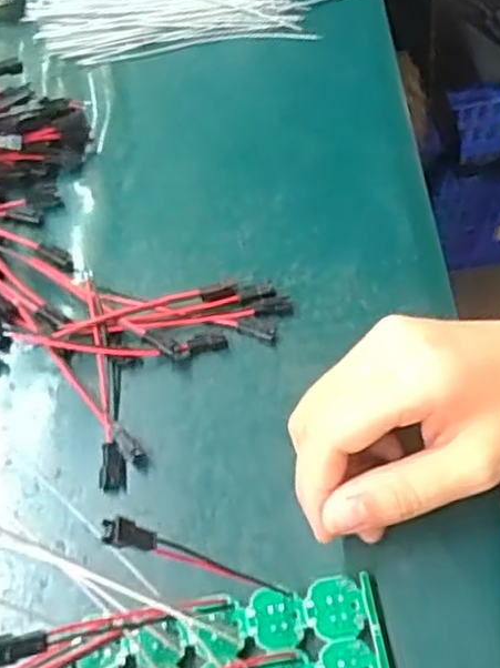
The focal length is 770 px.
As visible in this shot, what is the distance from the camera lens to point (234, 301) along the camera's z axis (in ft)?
1.210

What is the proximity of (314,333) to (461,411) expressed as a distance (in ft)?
0.325

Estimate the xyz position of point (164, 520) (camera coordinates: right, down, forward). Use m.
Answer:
(-0.036, 0.078, 0.326)

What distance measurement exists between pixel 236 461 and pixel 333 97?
0.727 ft

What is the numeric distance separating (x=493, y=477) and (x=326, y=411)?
0.063 meters

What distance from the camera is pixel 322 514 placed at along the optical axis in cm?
28.1

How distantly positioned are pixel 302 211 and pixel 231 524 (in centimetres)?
16.3

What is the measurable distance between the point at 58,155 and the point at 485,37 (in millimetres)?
623

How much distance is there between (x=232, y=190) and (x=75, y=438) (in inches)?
6.09

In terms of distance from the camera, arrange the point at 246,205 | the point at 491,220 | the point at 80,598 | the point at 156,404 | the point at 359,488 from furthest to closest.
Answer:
the point at 491,220
the point at 246,205
the point at 156,404
the point at 80,598
the point at 359,488

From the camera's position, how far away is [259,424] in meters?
0.343

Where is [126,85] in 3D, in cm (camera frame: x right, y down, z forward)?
(-7.4, -14.8, 45.1)

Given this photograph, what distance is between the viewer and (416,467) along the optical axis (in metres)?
0.280

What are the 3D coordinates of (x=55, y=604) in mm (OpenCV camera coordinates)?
(-77, 107, 311)

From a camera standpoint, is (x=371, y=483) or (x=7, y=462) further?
(x=7, y=462)

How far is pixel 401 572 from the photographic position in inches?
12.14

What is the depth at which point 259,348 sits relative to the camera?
1.178ft

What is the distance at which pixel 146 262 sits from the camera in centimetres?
38.8

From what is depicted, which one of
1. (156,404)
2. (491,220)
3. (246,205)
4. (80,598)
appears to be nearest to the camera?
(80,598)

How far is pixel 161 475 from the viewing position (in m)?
0.335

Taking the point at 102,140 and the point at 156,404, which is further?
the point at 102,140

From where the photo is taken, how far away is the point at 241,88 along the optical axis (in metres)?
0.449

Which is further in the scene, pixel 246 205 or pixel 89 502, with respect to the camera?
pixel 246 205
